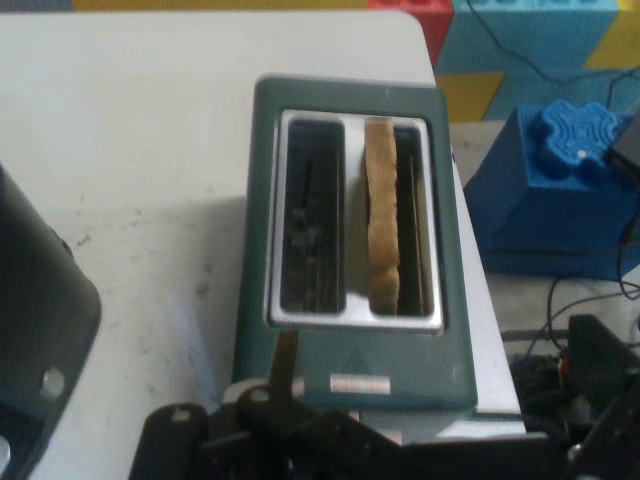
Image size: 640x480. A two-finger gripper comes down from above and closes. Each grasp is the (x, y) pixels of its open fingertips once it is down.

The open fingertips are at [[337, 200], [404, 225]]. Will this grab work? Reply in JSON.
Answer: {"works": true}

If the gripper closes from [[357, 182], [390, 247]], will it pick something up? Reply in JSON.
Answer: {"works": false, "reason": "too_narrow"}

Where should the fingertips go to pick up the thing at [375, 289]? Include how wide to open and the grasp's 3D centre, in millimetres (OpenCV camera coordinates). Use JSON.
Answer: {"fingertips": [[339, 215], [406, 214]], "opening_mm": 37, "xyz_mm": [28, -13, 326]}

